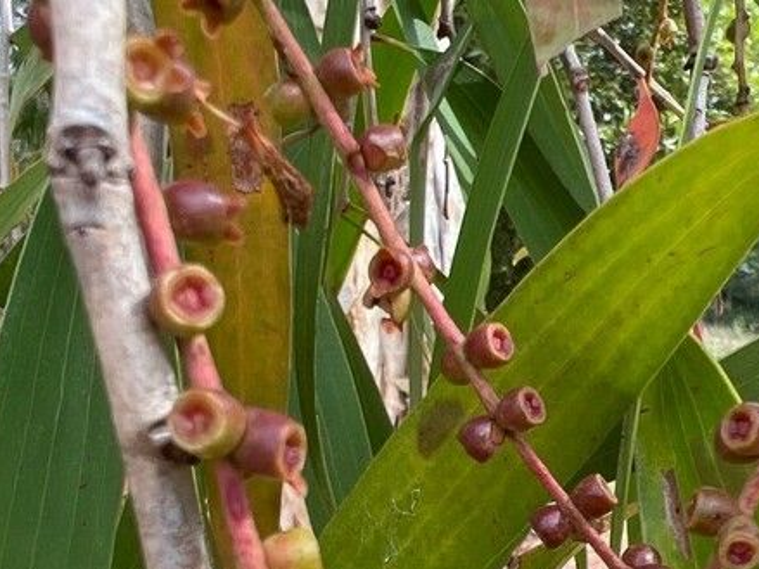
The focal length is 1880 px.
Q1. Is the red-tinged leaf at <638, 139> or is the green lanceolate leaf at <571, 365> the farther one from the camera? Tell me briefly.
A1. The red-tinged leaf is the more distant one.

